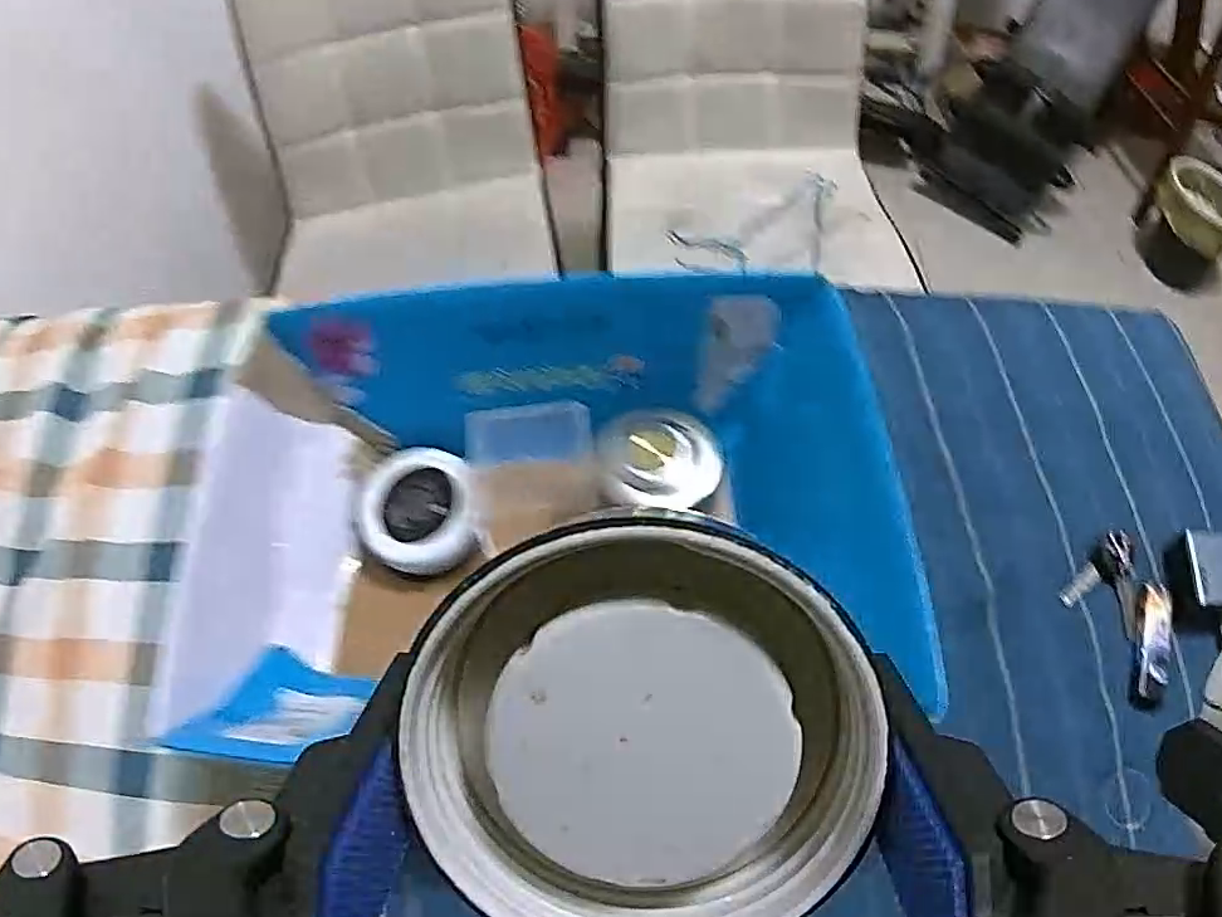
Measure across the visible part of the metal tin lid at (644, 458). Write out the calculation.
Physical size ≈ 6.8 cm
Opposite edges: (597, 455), (723, 463)
Apparent size = √((723 − 597)² + (463 − 455)²) = 126 px
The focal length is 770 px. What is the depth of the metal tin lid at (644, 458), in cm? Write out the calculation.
Distance = focal length × physical size ÷ apparent size = 770 × 6.8 ÷ 126 = 41.6 cm
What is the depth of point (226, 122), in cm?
108.0
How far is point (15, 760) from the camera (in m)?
0.362
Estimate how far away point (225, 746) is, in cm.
28.1
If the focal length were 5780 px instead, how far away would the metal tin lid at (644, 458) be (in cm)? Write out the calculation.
Distance = focal length × physical size ÷ apparent size = 5780 × 6.8 ÷ 126 = 311.9 cm
